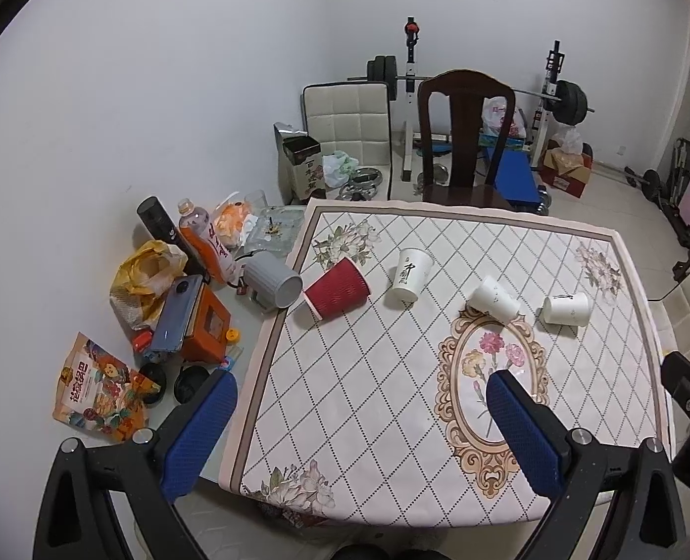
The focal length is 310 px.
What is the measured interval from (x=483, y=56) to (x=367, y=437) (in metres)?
2.364

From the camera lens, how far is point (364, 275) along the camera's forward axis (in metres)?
0.648

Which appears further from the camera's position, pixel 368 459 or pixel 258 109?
pixel 258 109

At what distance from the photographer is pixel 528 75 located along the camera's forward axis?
1.567m

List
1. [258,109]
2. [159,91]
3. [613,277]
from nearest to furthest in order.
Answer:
[159,91] < [613,277] < [258,109]

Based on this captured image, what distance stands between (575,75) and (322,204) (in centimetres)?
234.1

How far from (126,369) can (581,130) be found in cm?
312.0

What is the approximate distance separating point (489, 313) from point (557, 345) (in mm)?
167

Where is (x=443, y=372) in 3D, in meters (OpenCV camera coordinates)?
(0.173, 0.163, 0.499)

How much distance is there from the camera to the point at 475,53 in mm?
1559

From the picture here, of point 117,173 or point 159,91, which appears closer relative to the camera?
point 117,173

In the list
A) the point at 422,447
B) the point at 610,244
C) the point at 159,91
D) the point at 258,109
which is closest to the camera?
the point at 422,447

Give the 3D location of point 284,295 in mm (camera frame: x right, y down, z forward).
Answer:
(-119, 30, 592)

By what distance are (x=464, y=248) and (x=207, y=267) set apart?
1.942 feet

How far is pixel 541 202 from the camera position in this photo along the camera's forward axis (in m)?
1.533

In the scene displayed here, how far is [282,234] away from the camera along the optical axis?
0.729 metres

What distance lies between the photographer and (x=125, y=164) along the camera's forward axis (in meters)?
0.461

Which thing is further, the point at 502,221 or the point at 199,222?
the point at 502,221

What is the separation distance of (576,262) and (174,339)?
0.888 metres

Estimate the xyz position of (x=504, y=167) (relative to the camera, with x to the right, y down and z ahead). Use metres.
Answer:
(0.986, -0.706, 1.609)

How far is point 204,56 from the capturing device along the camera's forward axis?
586 mm

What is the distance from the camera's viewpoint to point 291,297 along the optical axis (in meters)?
0.612

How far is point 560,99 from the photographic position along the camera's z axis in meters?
1.376
